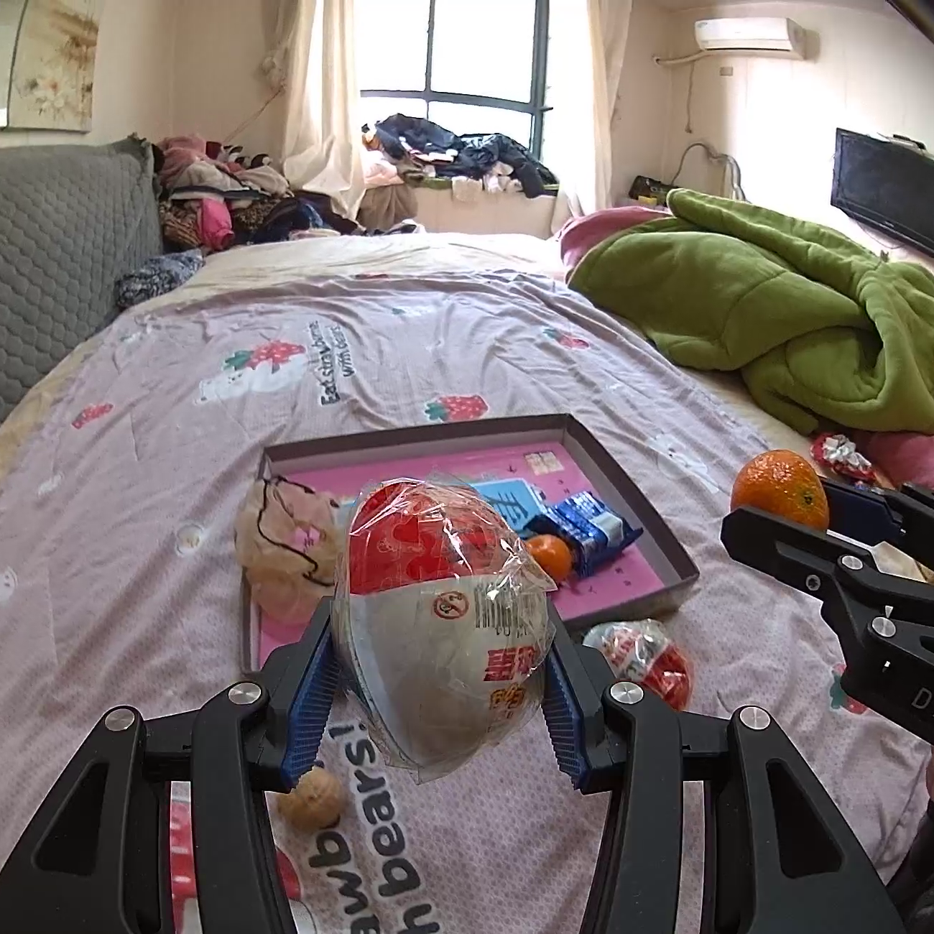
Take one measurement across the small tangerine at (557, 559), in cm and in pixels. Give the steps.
Actual size ≈ 3.5 cm
Endpoints: (537, 535), (570, 575)
Size in the image = √((570 − 537)² + (575 − 535)²) = 52 px
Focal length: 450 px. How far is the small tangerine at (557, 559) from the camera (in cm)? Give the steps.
Depth = focal length × actual size ÷ size in the image = 450 × 3.5 ÷ 52 = 30.3 cm
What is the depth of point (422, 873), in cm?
15.5
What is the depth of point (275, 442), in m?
0.425
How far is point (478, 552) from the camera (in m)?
0.089
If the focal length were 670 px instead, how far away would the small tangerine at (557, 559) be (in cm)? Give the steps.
Depth = focal length × actual size ÷ size in the image = 670 × 3.5 ÷ 52 = 45.1 cm
